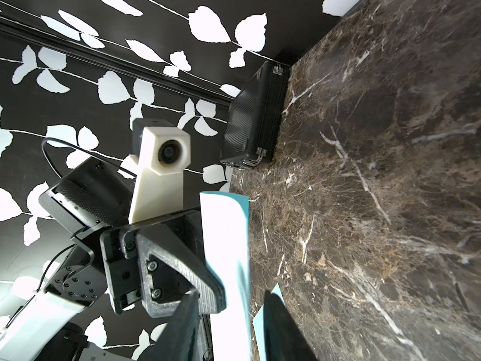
Which way does the black case at pixel column 254, row 119 need to move relative to the camera to reach the paper at pixel column 223, row 238, farther or closer?
Closer.

In this image, should the gripper shift left or right to narrow the gap between itself and the black case at pixel column 254, row 119?
Right.

Vertically in the frame, which direction is the paper at pixel column 223, row 238 from the black case at pixel column 254, row 119: down or up?
Down.

